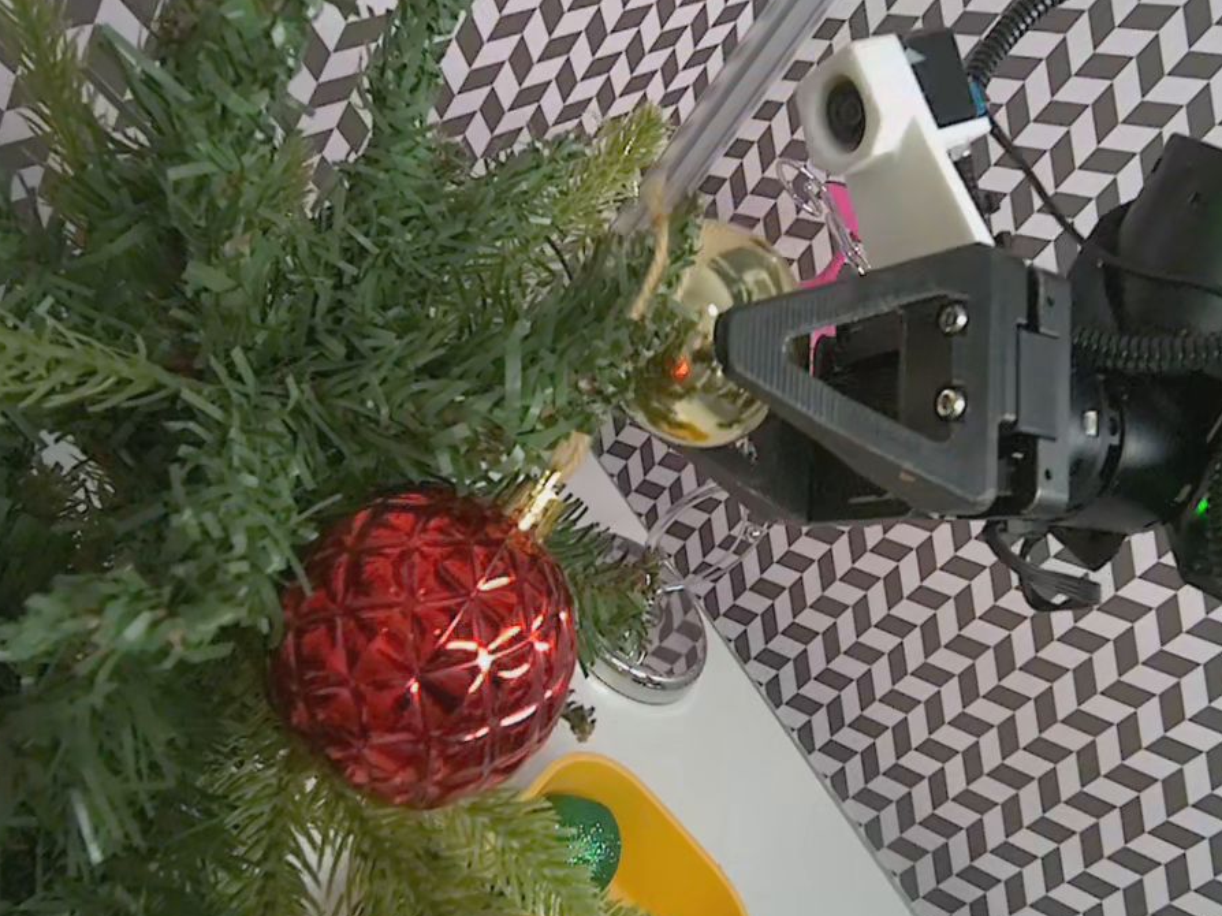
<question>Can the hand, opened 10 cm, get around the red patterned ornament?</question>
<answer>yep</answer>
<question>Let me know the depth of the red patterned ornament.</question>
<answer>14.9 cm</answer>
